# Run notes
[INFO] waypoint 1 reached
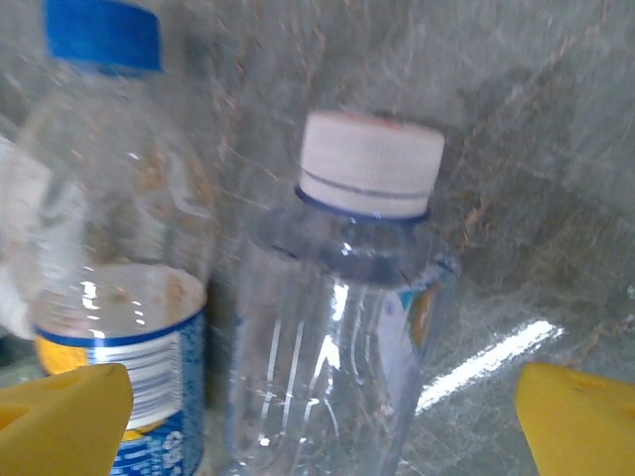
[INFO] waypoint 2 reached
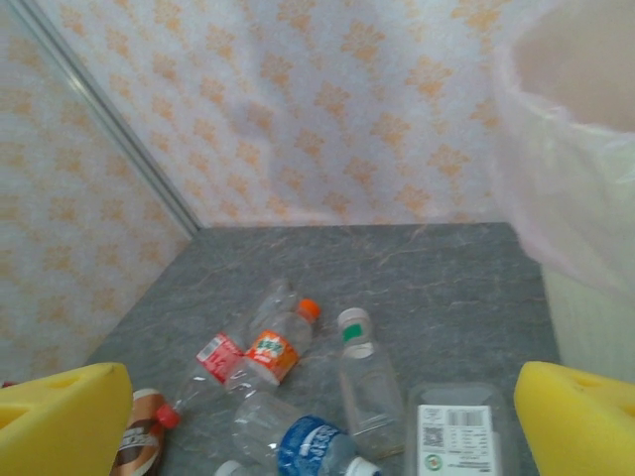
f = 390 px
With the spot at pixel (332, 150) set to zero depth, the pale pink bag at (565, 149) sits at -458 millimetres.
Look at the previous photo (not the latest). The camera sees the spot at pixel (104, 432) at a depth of 83 millimetres.
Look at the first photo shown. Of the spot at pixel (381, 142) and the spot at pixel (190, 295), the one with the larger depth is the spot at pixel (190, 295).
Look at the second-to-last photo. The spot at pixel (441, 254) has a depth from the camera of 117 millimetres.
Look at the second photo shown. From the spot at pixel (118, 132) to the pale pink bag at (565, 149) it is 843 millimetres.
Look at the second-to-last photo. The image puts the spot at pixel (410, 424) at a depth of 140 millimetres.
